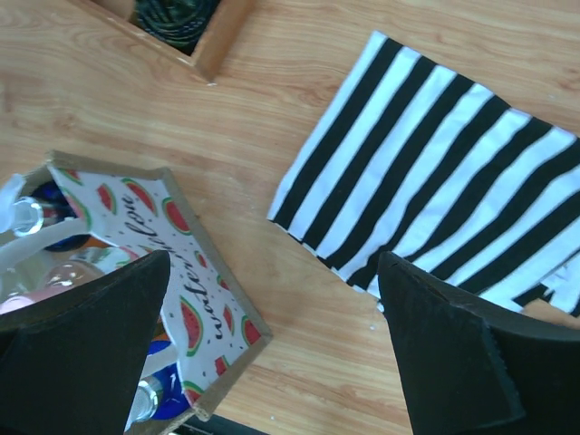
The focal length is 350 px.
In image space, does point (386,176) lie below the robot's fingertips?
No.
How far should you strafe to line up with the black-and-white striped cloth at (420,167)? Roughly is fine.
My estimate is 13 centimetres right.
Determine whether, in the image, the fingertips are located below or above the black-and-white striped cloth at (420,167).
The fingertips appear below the black-and-white striped cloth at (420,167) in the image.
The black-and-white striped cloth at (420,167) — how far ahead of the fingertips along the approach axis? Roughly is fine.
Something like 17 centimetres.
